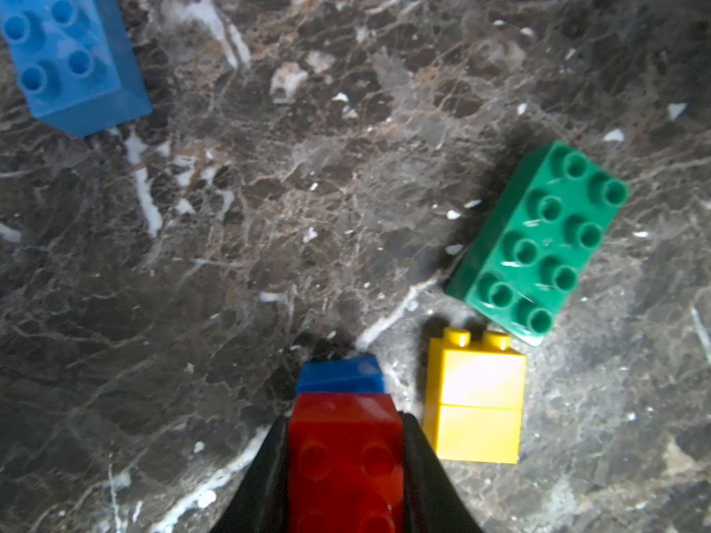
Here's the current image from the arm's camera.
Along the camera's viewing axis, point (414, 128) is 12.4 centimeters out.
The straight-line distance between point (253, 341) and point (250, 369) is 1.1 centimeters.
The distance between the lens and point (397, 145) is 12.4 centimeters.
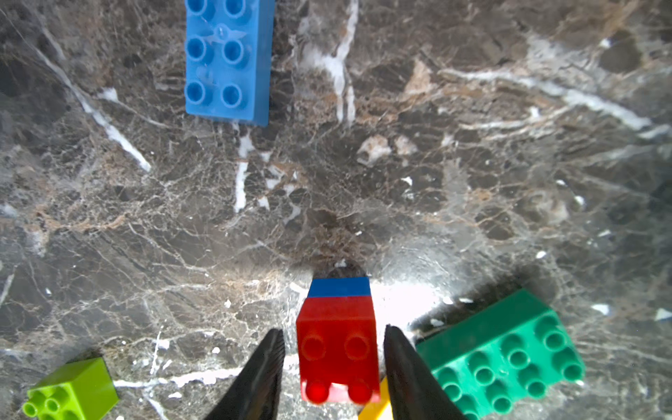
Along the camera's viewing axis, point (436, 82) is 11.1 centimeters out.
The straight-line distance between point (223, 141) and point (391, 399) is 13.2 centimeters.
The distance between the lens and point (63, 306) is 15.1 centimeters.
